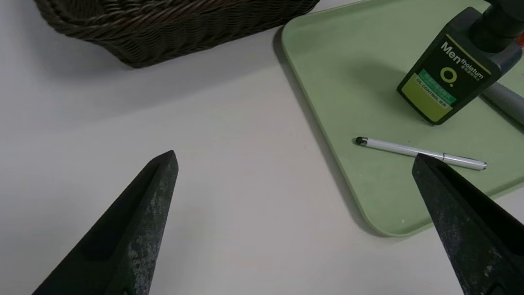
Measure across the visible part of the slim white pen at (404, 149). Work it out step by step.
Real size ≈ 14.0 cm
Opposite edges: (355, 139), (486, 166)
Size in the image = sqrt((486 - 355)^2 + (166 - 139)^2) = 134 px
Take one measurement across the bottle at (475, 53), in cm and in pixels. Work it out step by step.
Real size ≈ 6.1 cm
Opposite edges: (446, 24), (499, 77)
Size in the image = sqrt((499 - 446)^2 + (77 - 24)^2) = 75 px
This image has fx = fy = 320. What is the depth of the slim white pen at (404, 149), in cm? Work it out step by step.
Distance from the camera = focal length * real size / size in the image = 320 * 14.0 / 134 = 33.4 cm
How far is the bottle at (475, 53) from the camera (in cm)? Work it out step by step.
Distance from the camera = focal length * real size / size in the image = 320 * 6.1 / 75 = 26.0 cm
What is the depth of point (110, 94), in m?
0.332
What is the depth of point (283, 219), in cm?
30.2
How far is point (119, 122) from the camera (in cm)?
32.2
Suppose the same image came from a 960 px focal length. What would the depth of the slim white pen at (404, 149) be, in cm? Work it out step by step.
Distance from the camera = focal length * real size / size in the image = 960 * 14.0 / 134 = 100.3 cm
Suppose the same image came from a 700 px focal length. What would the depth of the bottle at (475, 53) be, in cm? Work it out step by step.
Distance from the camera = focal length * real size / size in the image = 700 * 6.1 / 75 = 56.9 cm
